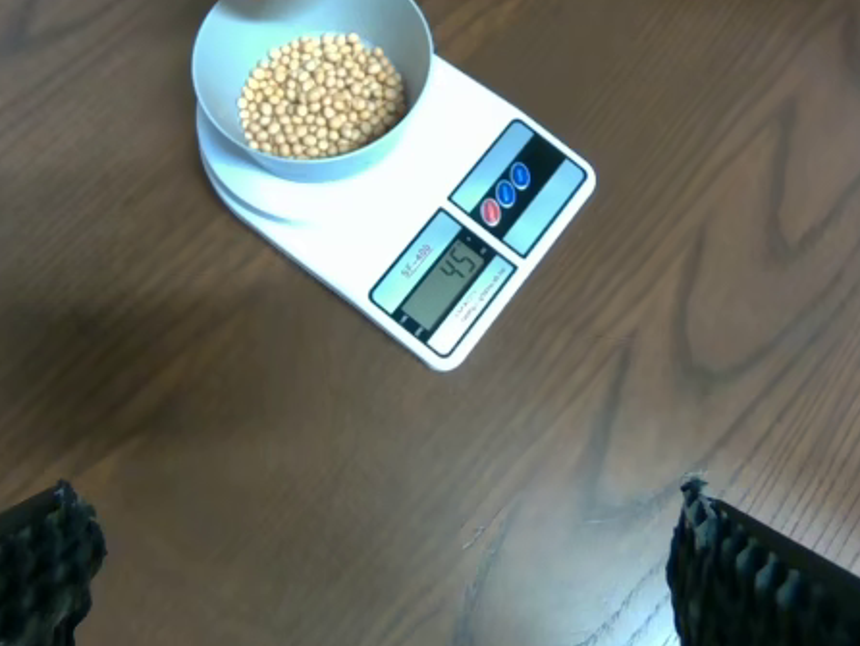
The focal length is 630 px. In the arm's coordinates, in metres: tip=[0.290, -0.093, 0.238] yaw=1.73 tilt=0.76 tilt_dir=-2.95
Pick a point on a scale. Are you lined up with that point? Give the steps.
Scale: pixel (525, 172)
Where the gripper would land if lowered straight down: (397, 516)
Offset right in the picture ≈ 0.073 m
Offset up in the picture ≈ 0.189 m
Picture right, in the arm's axes = (cos(yaw), sin(yaw)) = (cos(1.73), sin(1.73)) = (-0.159, 0.987)
Picture up, in the arm's axes = (-sin(yaw), cos(yaw)) = (-0.987, -0.159)
Move = offset right · picture right + offset up · picture up = 0.073 · (-0.159, 0.987) + 0.189 · (-0.987, -0.159) = (-0.198, 0.042) m
Target = tip + move = (0.290, -0.093) + (-0.198, 0.042) = (0.092, -0.051) m
Length of the move = √((-0.198)² + 0.042²) = 0.202 m
Lined up (within 0.02 m)? 0.202 ≥ 0.02, so no
